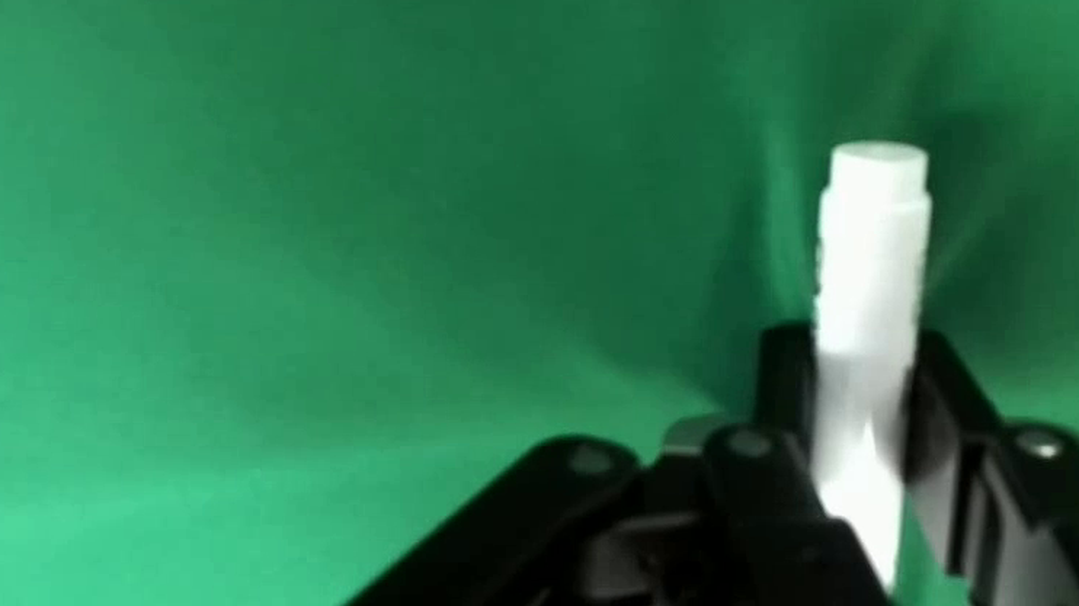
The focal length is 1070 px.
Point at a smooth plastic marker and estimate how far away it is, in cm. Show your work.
Position in the image: (879, 208)
Endpoints: (816, 357), (910, 366)
Apparent span = √((910 − 816)² + (366 − 357)²) = 94 px
Physical span ≈ 1.3 cm
Depth = focal length × physical span ÷ apparent span = 1070 × 1.3 ÷ 94 = 14.8 cm
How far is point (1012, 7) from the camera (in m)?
0.16
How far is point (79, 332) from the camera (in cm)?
16.1
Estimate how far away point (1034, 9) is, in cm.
15.7
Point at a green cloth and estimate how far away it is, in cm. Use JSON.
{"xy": [303, 77], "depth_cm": 15.2}
